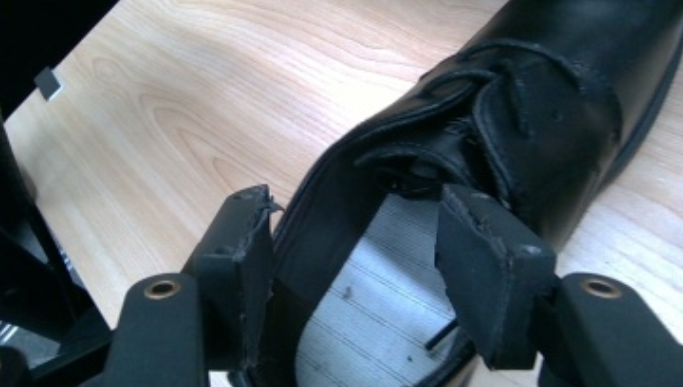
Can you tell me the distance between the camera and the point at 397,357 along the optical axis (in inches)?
7.40

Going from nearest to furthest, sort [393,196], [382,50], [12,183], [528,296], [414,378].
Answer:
[528,296] < [414,378] < [393,196] < [382,50] < [12,183]

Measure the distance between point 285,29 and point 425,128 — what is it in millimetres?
244

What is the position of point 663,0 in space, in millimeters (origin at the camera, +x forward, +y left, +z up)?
(177, -133, 80)

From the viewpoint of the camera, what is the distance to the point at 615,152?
0.15 m

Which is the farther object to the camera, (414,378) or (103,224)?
(103,224)

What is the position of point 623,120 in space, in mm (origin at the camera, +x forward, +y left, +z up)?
(155, -103, 27)

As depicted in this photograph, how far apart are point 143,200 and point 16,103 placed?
0.913 feet

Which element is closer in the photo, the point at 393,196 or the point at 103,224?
the point at 393,196

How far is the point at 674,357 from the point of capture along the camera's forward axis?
0.180 feet

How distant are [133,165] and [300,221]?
21.7cm

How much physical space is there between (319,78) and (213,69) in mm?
100

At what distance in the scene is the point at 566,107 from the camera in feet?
0.45

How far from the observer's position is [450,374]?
0.11m

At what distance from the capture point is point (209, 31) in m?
0.35

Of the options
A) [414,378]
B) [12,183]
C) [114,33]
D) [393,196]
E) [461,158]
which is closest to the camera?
[461,158]

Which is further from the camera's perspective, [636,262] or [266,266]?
[636,262]

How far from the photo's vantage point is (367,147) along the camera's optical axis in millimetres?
128

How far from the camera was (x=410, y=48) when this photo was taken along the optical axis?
10.74 inches

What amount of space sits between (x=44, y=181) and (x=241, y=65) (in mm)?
202

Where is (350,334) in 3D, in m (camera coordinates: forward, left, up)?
(0.198, -0.004, -0.068)

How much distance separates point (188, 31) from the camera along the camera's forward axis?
36.1cm

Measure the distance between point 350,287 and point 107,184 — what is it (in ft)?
0.73
